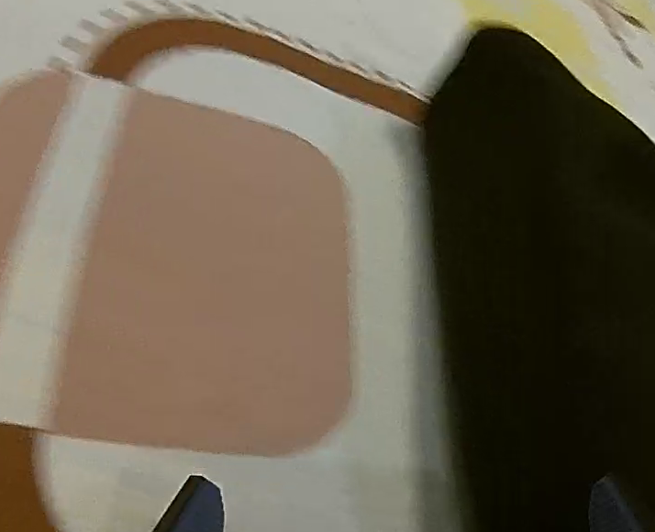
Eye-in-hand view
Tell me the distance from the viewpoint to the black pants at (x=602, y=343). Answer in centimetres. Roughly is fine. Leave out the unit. 15
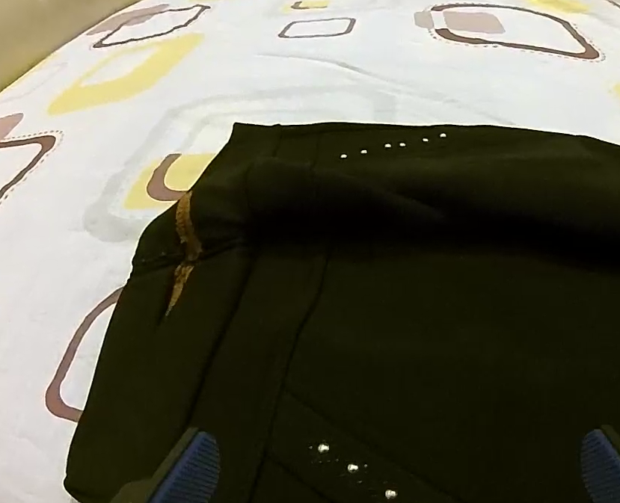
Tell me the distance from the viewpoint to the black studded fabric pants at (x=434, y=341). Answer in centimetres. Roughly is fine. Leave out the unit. 20
